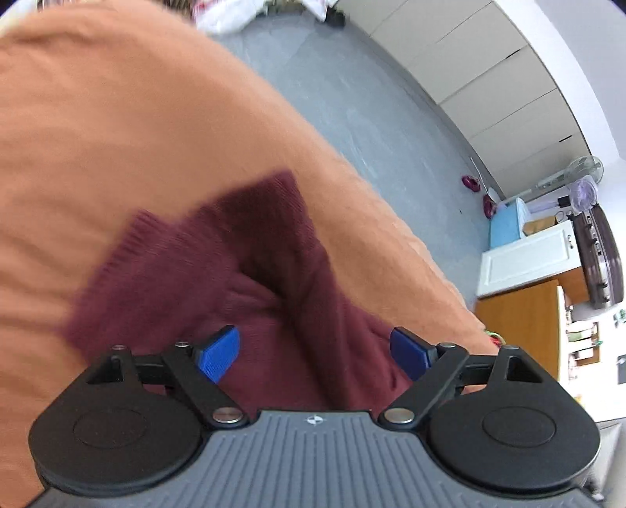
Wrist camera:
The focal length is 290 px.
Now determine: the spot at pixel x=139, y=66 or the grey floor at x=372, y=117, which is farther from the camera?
The grey floor at x=372, y=117.
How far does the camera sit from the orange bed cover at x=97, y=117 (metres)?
0.19 metres.
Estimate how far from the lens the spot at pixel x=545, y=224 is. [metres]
1.43 metres.
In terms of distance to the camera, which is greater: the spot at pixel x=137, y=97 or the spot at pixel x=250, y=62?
The spot at pixel x=250, y=62.
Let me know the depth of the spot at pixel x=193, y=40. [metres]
0.27 metres.
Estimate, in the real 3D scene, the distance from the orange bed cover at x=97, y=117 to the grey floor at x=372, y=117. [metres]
1.68 metres.
